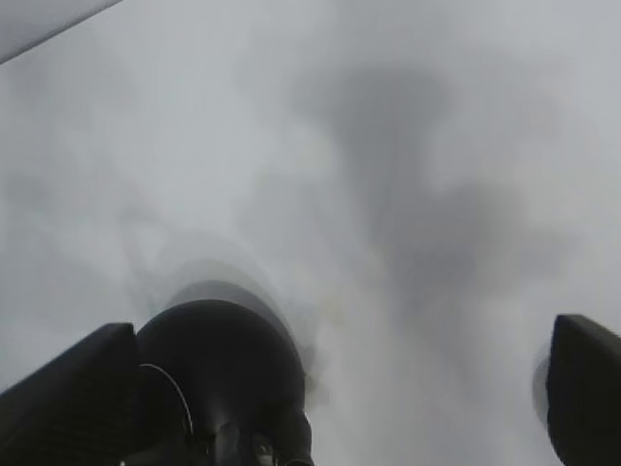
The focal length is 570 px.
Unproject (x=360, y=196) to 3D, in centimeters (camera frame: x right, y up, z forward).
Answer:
(3.3, 2.4, 37.6)

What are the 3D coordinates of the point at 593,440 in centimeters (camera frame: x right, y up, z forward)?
(5.0, -3.6, 10.3)

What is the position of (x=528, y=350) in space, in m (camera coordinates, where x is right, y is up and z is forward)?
(0.116, -0.062, 0.309)

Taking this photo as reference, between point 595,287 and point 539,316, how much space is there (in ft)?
0.104

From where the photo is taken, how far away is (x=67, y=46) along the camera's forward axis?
54.0cm

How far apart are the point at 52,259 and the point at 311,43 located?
308 mm

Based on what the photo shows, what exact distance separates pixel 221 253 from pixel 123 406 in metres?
0.317

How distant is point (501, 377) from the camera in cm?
31.6

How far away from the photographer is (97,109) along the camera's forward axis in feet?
1.691

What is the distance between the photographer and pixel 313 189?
1.296 feet

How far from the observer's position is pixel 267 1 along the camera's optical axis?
1.385ft

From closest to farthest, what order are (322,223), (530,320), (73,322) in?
1. (530,320)
2. (322,223)
3. (73,322)

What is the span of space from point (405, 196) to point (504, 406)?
13.3cm

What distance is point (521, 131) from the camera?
32.1 centimetres

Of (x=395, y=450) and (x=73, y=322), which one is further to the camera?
(x=73, y=322)

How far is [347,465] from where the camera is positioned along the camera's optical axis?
1.200 feet

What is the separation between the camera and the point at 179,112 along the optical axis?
1.519 ft

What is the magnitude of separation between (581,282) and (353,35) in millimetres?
212

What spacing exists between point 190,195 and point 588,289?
0.291 metres

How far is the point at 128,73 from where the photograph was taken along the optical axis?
19.59 inches

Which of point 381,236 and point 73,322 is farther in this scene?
point 73,322

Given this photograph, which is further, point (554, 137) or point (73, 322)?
point (73, 322)

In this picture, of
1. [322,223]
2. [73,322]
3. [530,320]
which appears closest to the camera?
[530,320]
